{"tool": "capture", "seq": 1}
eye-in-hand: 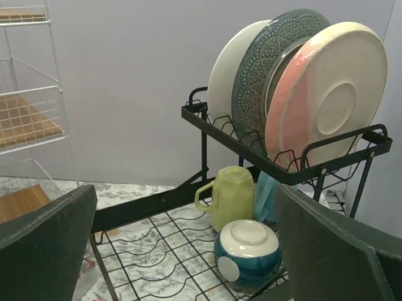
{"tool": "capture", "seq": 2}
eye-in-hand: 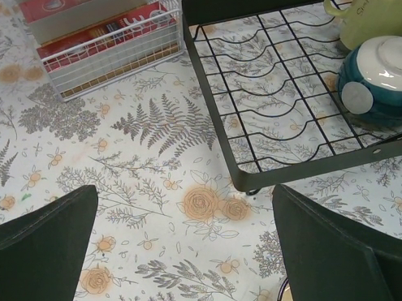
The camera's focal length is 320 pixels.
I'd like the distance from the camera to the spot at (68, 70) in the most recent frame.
42.0 centimeters

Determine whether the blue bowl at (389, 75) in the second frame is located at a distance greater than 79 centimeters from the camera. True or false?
false

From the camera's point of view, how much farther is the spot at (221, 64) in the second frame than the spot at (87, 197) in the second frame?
34.0 centimeters

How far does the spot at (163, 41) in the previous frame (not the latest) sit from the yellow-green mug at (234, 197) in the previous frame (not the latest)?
35.1 centimeters

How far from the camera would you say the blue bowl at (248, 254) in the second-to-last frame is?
48.4 centimeters

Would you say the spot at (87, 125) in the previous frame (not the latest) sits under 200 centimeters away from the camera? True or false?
true

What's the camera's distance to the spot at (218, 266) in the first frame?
51.0 centimeters

